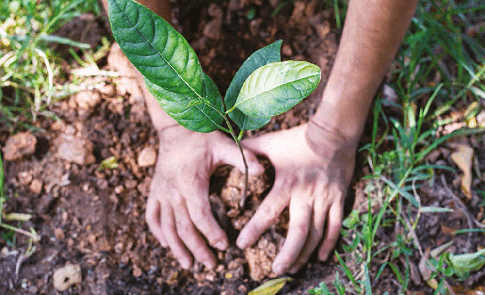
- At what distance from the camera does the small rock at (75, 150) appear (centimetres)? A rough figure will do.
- Approximately 82 cm
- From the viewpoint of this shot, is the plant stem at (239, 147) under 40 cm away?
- No
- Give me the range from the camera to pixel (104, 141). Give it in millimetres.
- Approximately 839 mm
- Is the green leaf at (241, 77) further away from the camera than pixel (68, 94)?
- No
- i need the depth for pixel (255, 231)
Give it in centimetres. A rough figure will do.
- Approximately 75 cm
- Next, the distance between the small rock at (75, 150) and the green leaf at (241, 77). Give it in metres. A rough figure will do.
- Approximately 0.32 m
